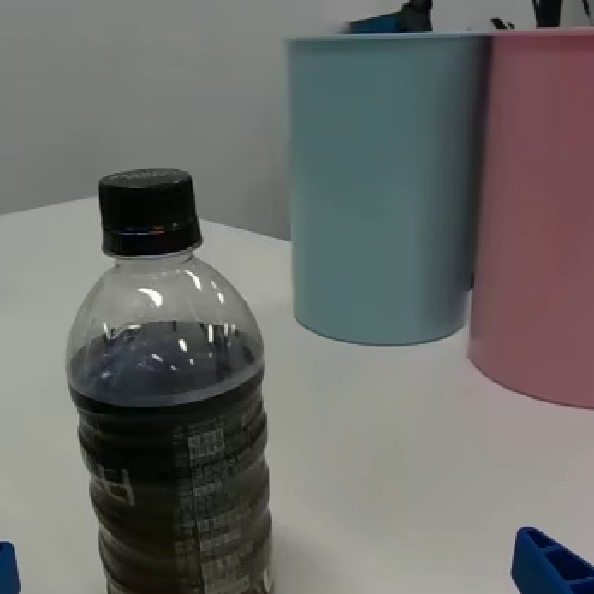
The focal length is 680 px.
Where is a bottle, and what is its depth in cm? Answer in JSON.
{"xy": [177, 428], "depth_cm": 21.5}
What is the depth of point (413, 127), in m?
0.451
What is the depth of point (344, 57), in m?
0.440
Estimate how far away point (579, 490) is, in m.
0.357
